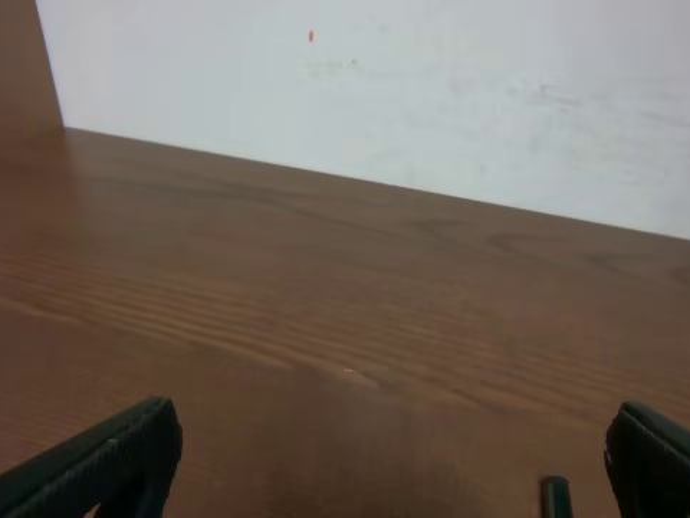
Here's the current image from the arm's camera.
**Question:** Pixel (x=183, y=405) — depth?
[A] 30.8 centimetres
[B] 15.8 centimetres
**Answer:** [A] 30.8 centimetres

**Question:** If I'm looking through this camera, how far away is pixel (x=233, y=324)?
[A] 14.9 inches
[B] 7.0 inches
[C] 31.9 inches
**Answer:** [A] 14.9 inches

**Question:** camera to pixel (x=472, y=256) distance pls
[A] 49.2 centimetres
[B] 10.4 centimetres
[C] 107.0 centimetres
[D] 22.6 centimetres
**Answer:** [A] 49.2 centimetres

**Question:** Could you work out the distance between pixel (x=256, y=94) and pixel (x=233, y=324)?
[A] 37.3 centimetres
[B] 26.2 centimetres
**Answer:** [A] 37.3 centimetres

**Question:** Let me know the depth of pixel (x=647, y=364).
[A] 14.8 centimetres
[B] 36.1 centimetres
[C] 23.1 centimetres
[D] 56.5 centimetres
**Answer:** [B] 36.1 centimetres

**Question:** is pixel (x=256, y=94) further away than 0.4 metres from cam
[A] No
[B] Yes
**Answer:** [B] Yes

